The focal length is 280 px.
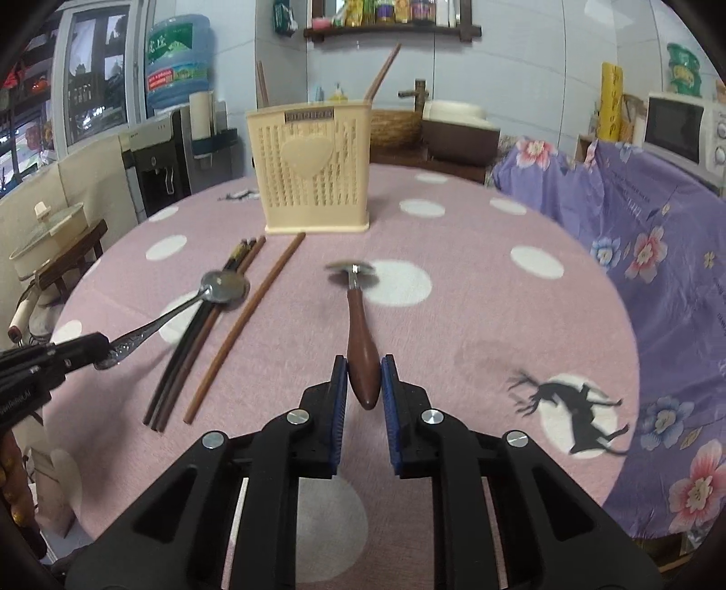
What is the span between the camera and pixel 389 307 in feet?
0.734

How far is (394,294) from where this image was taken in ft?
0.778

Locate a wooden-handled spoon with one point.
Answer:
[359, 336]

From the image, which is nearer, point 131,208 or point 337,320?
point 337,320

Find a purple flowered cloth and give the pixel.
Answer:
[658, 254]

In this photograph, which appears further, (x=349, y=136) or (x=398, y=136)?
(x=398, y=136)

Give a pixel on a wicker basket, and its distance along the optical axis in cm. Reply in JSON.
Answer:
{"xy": [395, 127], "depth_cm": 76.2}

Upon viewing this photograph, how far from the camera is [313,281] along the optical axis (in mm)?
254

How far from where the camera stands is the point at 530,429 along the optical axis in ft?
0.435

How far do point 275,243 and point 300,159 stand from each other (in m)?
0.103

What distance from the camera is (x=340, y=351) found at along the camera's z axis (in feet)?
0.617

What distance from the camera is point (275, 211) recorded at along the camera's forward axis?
32.1cm

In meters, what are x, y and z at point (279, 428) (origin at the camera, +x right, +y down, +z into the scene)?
(-0.025, 0.040, 0.073)

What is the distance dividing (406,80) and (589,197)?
875mm

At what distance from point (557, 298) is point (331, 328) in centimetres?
22.1

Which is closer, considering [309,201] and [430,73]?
[309,201]

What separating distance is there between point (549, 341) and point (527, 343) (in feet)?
0.076

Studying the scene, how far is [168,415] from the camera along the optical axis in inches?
5.37

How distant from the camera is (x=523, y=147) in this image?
64.6 cm

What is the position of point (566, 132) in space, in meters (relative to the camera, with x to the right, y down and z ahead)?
(0.902, -0.718, 0.839)
